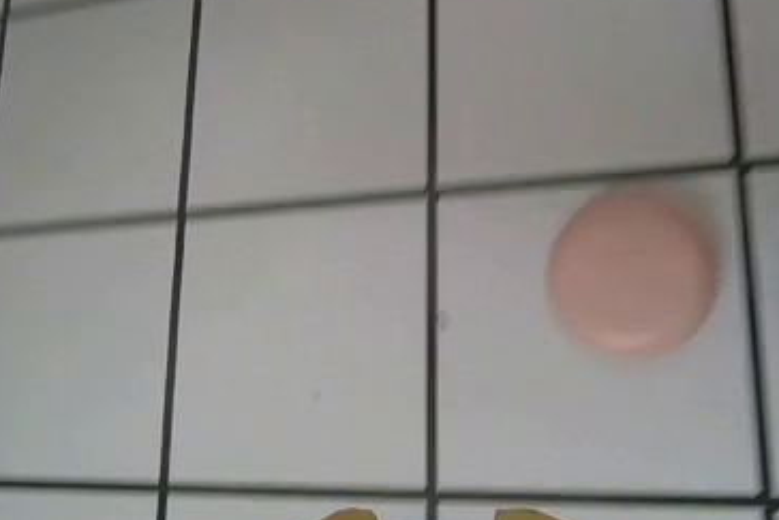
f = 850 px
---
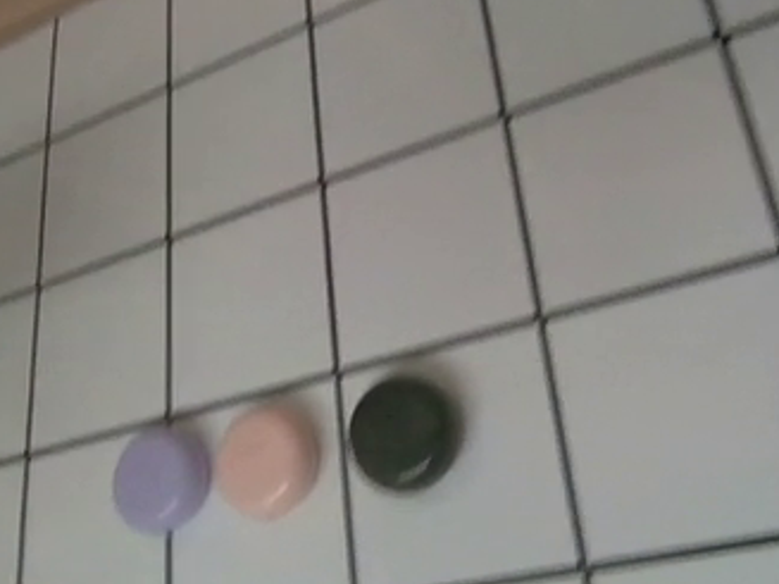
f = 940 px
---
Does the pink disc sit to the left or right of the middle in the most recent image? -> Left
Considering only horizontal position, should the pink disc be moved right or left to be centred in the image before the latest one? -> Left
